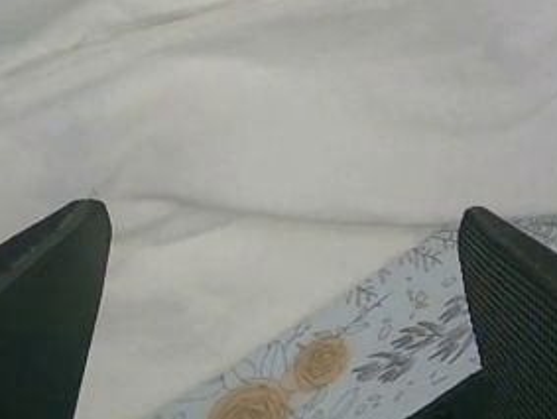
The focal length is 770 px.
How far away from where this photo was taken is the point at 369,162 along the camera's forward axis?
307mm

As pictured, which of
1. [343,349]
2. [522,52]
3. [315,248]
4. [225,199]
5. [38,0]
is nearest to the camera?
[38,0]

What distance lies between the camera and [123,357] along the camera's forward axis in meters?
0.32

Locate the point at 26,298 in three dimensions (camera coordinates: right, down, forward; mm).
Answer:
(-35, 12, 109)

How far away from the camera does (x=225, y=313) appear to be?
32.9cm

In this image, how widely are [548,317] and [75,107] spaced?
0.20 metres

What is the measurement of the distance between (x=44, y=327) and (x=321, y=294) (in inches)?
9.30

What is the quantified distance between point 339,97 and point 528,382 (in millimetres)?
198

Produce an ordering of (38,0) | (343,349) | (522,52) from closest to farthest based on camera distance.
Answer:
(38,0), (522,52), (343,349)

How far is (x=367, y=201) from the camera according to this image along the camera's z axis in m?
0.31

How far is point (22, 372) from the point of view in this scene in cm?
10.9

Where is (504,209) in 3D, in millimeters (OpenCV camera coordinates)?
(99, 0, 339)

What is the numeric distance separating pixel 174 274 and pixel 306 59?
10.0 cm

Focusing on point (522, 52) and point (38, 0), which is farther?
point (522, 52)

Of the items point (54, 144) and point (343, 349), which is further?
point (343, 349)

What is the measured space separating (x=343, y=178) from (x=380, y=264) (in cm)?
6.5

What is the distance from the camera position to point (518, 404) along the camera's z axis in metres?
0.11

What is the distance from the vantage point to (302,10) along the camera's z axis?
0.27 meters

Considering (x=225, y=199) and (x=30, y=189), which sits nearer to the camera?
(x=30, y=189)

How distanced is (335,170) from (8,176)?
120mm

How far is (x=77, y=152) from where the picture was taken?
0.27 metres

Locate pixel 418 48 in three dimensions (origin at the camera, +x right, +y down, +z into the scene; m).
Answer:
(0.054, -0.063, 0.296)

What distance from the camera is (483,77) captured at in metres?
0.31
